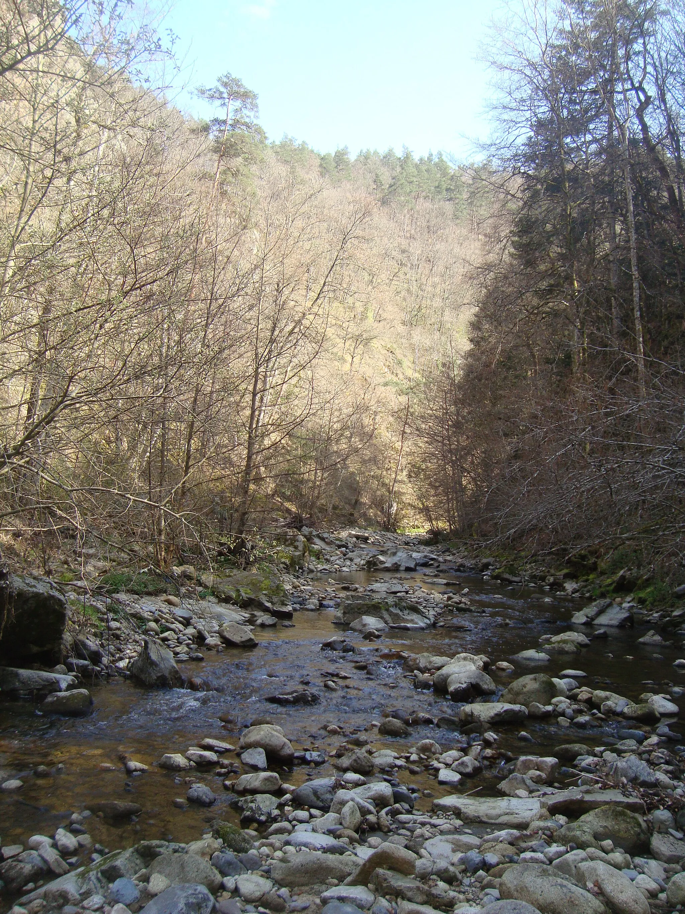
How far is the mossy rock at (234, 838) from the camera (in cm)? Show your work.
Endpoints: (211, 822), (251, 849)
Actual size ≈ 24.0 cm
Size in the image = √((251 − 211)² + (849 − 822)²) = 48 px
Focal length ≈ 610 px
Distance = focal length × actual size ÷ size in the image = 610 × 24.0 ÷ 48 = 305.0 cm
